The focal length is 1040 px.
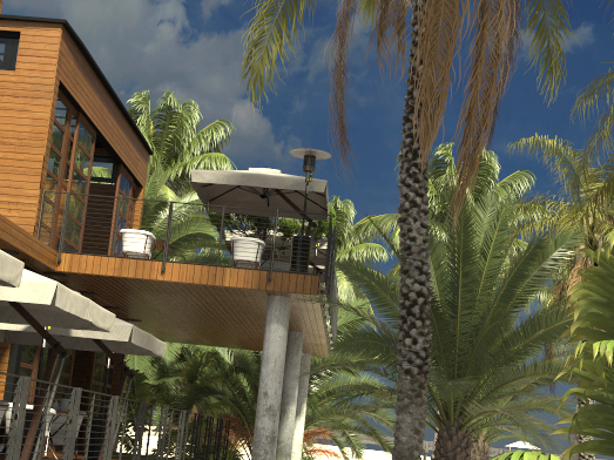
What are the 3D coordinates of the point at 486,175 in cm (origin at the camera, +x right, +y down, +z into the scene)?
(769, -231, 4533)

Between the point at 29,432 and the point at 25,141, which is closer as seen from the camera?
the point at 29,432

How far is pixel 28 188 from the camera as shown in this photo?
16.7 metres

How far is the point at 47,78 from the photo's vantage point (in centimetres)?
1705

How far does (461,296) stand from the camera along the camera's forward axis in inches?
565

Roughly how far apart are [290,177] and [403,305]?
17.8ft

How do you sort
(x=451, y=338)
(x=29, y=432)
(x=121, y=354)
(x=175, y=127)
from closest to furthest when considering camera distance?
(x=29, y=432)
(x=451, y=338)
(x=121, y=354)
(x=175, y=127)

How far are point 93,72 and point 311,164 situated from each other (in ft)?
15.9

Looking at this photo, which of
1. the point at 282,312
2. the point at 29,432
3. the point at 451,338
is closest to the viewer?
the point at 29,432

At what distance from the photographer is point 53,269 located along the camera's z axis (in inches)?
649

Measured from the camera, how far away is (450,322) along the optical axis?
1372cm

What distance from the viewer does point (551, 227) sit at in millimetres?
23082

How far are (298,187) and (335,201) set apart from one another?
38846 mm

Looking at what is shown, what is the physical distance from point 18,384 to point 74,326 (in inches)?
119

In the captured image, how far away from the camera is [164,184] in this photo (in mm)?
43461

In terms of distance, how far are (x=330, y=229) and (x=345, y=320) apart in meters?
12.9

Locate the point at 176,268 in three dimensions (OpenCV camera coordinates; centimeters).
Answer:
(-209, 61, 1656)

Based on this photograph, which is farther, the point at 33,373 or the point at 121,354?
the point at 121,354

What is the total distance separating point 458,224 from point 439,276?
78 cm

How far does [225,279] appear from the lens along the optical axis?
54.1ft

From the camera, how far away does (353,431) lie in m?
30.8

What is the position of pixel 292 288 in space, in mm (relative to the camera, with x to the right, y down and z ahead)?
(-225, 921, 16426)

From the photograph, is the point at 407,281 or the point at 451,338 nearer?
the point at 407,281
